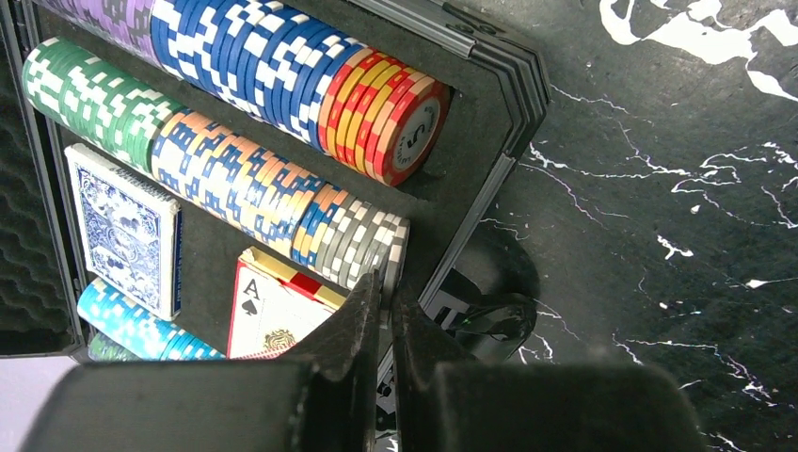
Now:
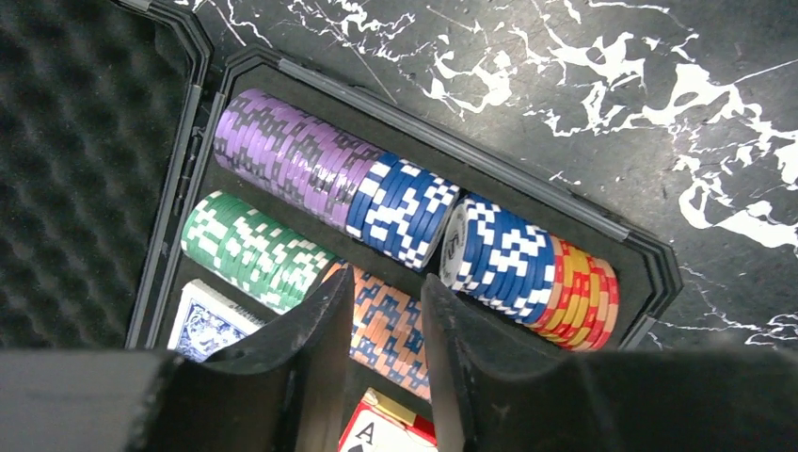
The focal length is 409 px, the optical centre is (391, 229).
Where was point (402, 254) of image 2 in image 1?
[221, 94]
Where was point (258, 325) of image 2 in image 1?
[139, 188]
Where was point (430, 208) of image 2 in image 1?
[232, 31]
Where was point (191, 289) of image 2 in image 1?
[72, 153]
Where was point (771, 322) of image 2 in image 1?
[704, 164]
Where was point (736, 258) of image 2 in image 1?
[670, 83]
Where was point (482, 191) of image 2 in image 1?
[305, 5]
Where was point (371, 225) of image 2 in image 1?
[177, 60]
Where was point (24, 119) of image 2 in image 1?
out of view
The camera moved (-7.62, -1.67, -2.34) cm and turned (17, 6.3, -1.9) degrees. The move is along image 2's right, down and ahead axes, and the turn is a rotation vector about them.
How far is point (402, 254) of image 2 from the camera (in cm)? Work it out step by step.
Same point in image 1: (221, 94)
Lens distortion: small
With the camera's turn undone = (221, 94) rotated by (-17, -6.3, 1.9) degrees = (179, 210)
Disparity in x = 179 - 402 = -223 px
Pixels from centre = 179 - 391 = -212 px
Depth = (focal length · move right - pixels from centre · move ahead) / disparity = (409 · (-7.62) - (-212) · (-2.34)) / (-223) = (-3116.58 - 496.08) / (-223) = -3612.66 / (-223) = 16.2 cm
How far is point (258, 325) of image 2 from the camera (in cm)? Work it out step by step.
Same point in image 1: (139, 188)
Lens distortion: small
With the camera's turn undone = (139, 188) rotated by (-17, -6.3, 1.9) degrees = (68, 302)
Disparity in x = 68 - 258 = -190 px
Pixels from centre = 68 - 391 = -323 px
Depth = (focal length · move right - pixels from centre · move ahead) / disparity = (409 · (-7.62) - (-323) · (-2.34)) / (-190) = (-3116.58 - 755.82) / (-190) = -3872.4 / (-190) = 20.4 cm
